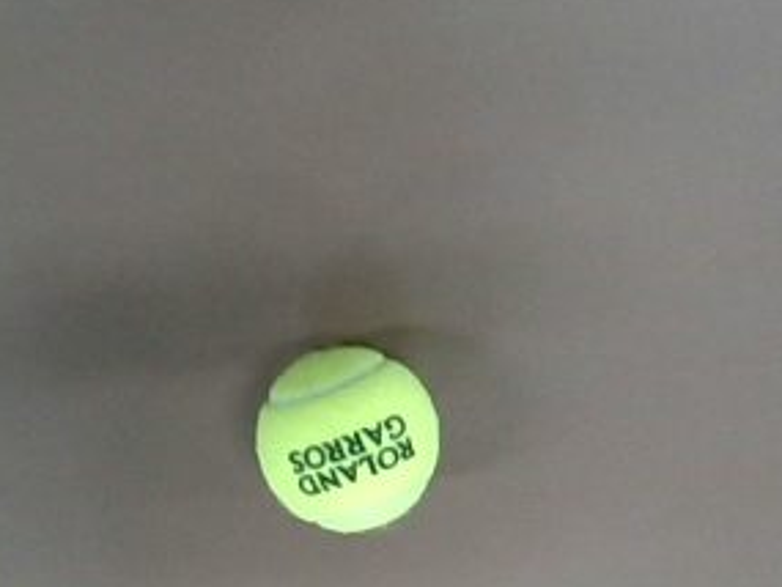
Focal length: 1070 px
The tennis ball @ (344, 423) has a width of 65 millimeters.
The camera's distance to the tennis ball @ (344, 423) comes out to 363 millimeters.
